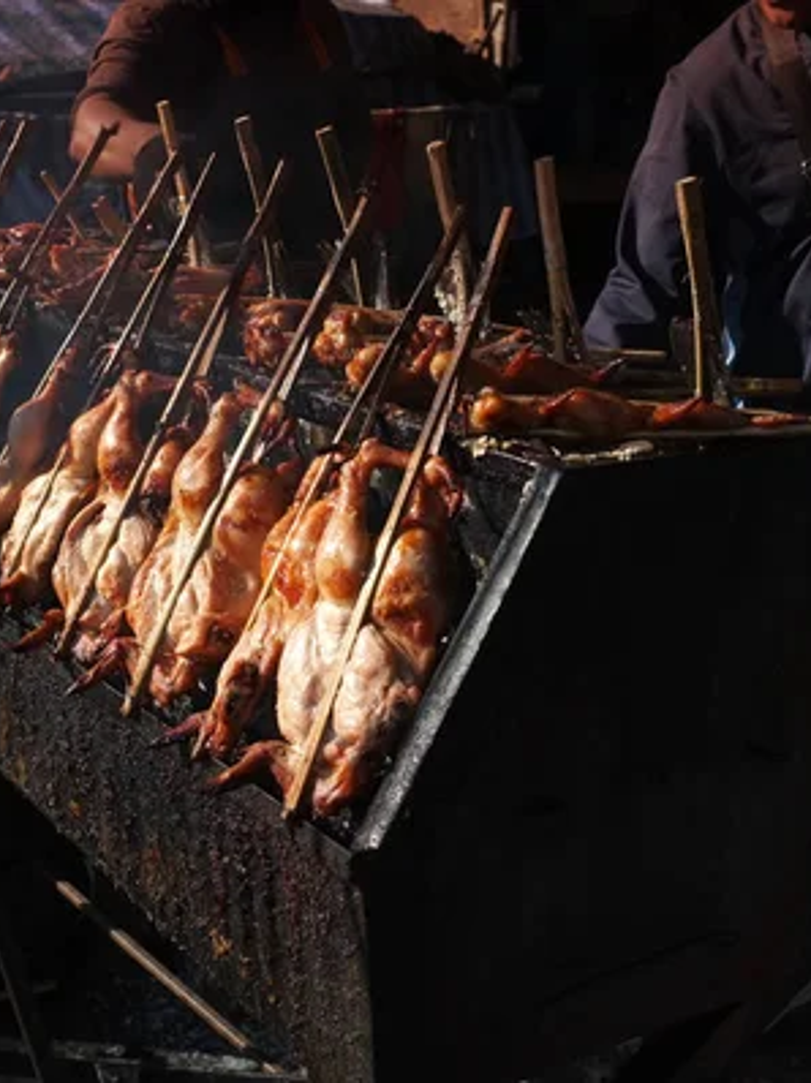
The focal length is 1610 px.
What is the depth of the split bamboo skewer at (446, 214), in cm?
296.7
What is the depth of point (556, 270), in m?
2.92
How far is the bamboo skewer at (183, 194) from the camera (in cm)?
384.0
